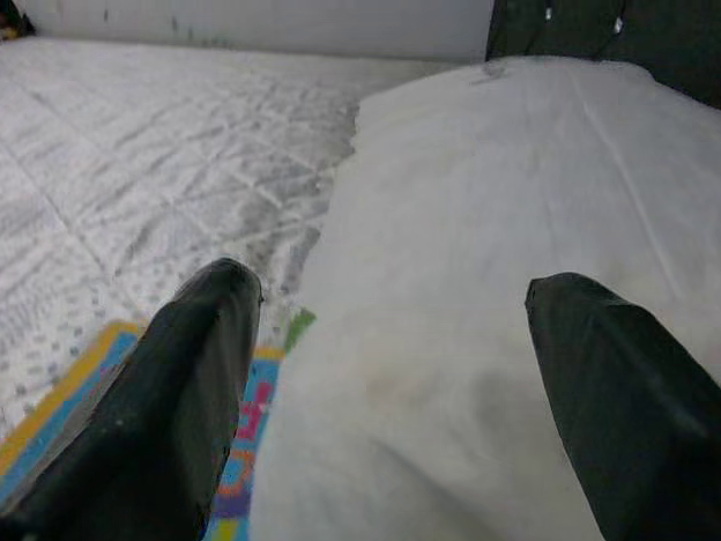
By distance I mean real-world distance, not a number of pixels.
| straight-line distance point column 245, row 216 to point column 614, row 521 | 48.1 cm |
| real distance point column 462, row 371 to point column 282, row 104 | 82.8 cm |
| farther item, point column 462, row 371 vs point column 282, row 104 | point column 282, row 104 |
| point column 261, row 139 depth from viewpoint | 71.9 cm |
| point column 246, row 354 camera depth | 9.3 cm |
| depth to point column 264, row 443 | 20.9 cm |
